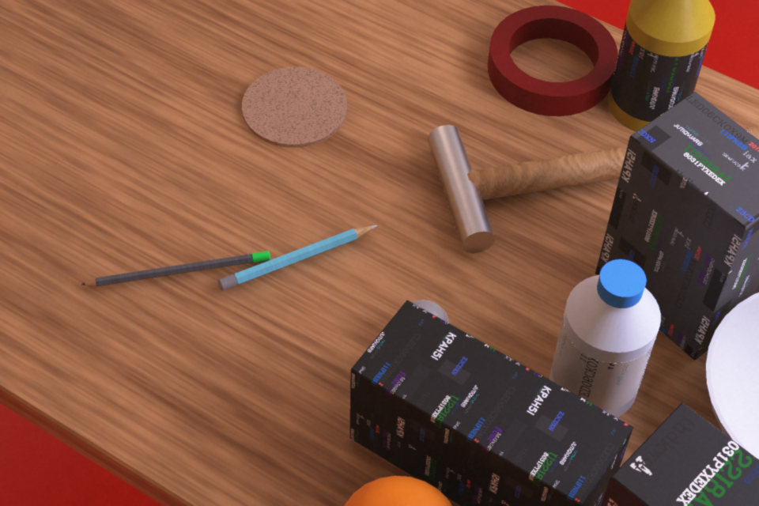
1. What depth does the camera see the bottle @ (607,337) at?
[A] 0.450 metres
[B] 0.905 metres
[B] 0.905 metres
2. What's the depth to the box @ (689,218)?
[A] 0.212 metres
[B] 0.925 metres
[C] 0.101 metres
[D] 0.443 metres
[B] 0.925 metres
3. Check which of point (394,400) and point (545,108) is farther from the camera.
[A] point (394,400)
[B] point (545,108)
[B] point (545,108)
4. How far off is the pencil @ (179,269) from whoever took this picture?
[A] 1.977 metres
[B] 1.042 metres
[B] 1.042 metres
